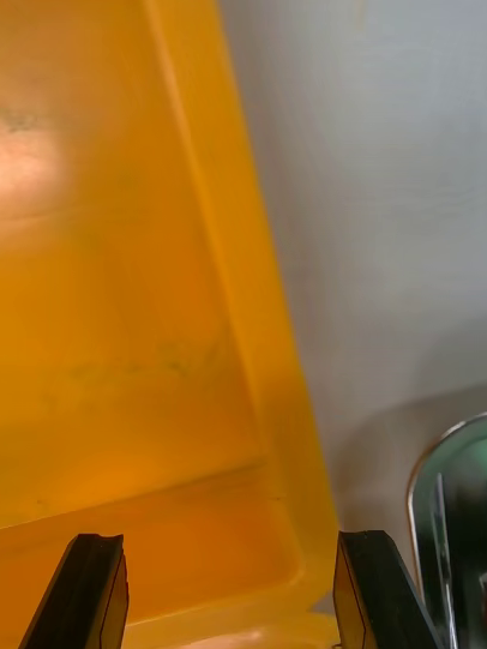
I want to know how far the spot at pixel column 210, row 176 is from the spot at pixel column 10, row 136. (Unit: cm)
Roughly 9.7 centimeters.
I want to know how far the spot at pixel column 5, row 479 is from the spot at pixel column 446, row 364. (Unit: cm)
Roughly 21.2 centimeters.
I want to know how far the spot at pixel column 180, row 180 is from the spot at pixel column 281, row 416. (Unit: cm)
Roughly 9.8 centimeters.
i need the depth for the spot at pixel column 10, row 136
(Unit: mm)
The depth is 170 millimeters.
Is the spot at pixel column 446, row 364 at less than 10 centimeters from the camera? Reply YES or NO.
NO
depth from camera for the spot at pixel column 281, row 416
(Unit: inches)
That's 5.6 inches.
